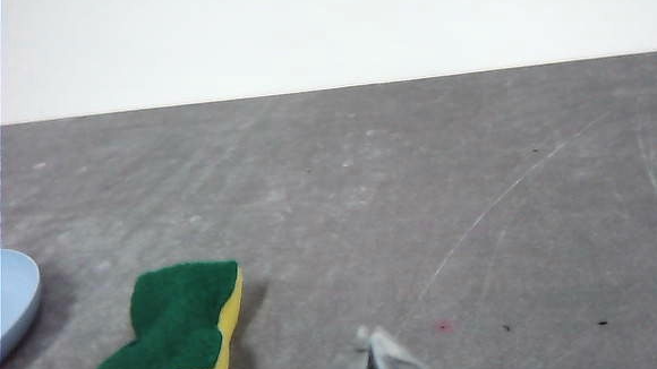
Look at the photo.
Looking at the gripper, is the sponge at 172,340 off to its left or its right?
left
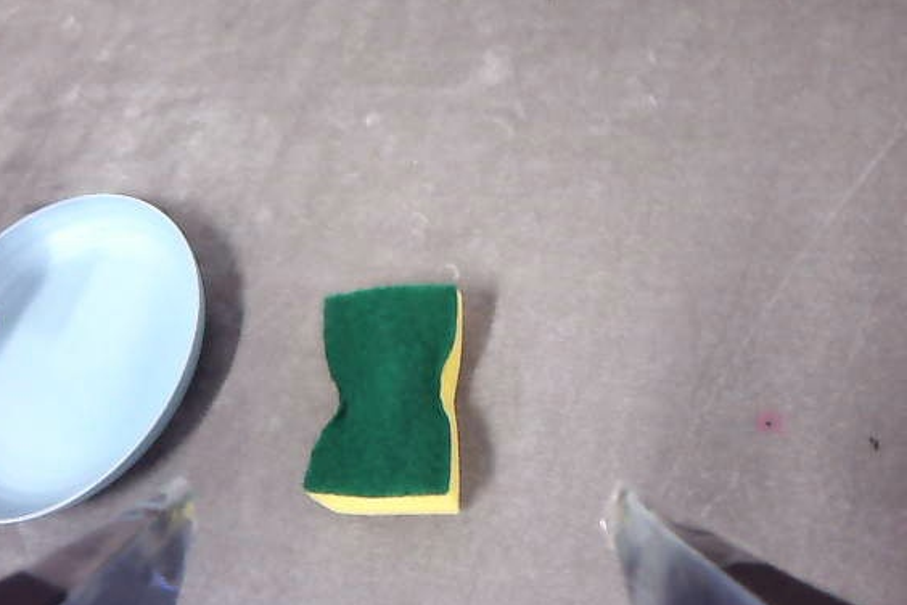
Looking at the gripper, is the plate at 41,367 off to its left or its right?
left
